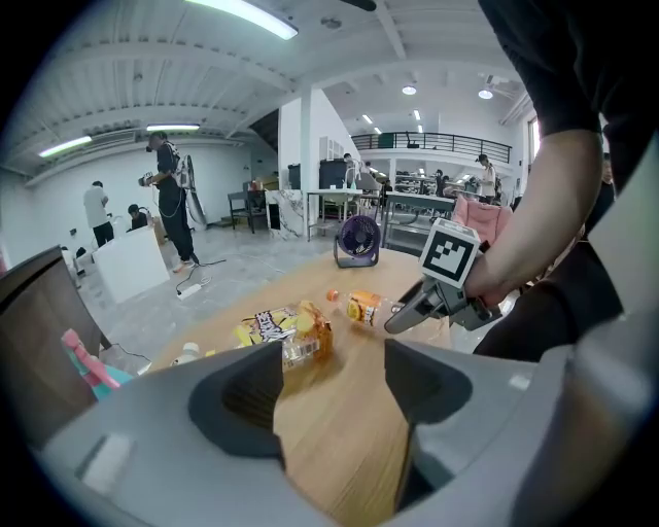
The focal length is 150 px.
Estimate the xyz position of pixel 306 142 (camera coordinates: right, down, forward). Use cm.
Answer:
(-40.6, -197.4, 208.2)

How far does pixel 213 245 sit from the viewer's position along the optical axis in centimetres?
228.0

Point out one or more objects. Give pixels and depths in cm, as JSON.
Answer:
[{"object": "yellow snack bag", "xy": [284, 330], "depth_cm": 21.0}]

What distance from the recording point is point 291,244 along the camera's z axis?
7.538 ft

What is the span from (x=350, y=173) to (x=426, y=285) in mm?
2363

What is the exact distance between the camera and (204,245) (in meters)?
2.29

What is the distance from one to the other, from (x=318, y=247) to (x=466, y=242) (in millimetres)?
2084

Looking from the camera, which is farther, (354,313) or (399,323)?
(354,313)

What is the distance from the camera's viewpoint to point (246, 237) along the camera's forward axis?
269.8 cm

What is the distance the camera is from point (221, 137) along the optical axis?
309.1cm

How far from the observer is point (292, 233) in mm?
2571

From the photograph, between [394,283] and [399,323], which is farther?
[394,283]

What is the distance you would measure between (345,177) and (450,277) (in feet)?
7.74

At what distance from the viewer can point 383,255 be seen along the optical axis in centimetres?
70.3

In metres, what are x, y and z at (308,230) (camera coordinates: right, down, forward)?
(-0.367, -0.568, 2.389)

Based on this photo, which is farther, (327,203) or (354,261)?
(327,203)

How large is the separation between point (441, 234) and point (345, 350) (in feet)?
0.81

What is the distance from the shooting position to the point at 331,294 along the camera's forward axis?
0.39m
